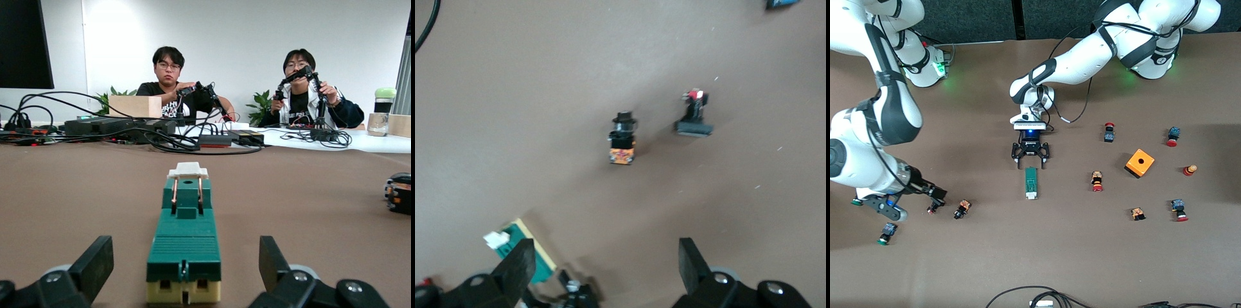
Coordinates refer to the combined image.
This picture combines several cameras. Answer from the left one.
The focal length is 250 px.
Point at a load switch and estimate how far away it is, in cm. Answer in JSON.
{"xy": [184, 212], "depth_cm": 19.1}
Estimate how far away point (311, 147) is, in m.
0.765
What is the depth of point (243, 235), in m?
0.230
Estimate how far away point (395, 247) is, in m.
0.216
